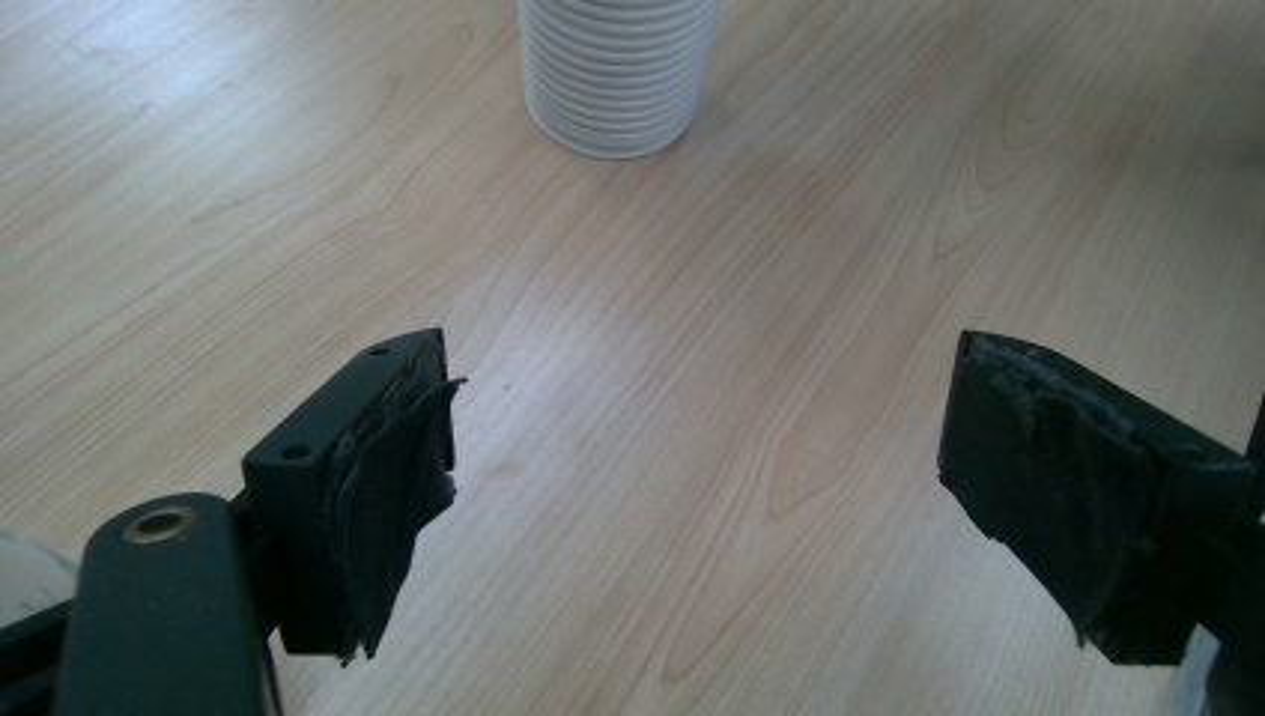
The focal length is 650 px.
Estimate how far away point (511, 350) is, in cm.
22.3
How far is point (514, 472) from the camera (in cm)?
20.5
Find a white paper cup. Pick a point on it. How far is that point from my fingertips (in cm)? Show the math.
Where the fingertips would meet: at (687, 401), depth: about 11.4 cm
White paper cup: at (616, 52), depth: about 21.6 cm
Ahead = object depth - fingertip depth = 21.6 - 11.4 = 10.2 cm
Right of the fingertips: about -1.5 cm
Down from the fingertips: about -11.0 cm
Distance = sqrt(ahead^2 + right^2 + down^2) = sqrt(10.2^2 + (-1.5)^2 + (-11.0)^2) = 15.1 cm
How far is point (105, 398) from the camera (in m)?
0.203
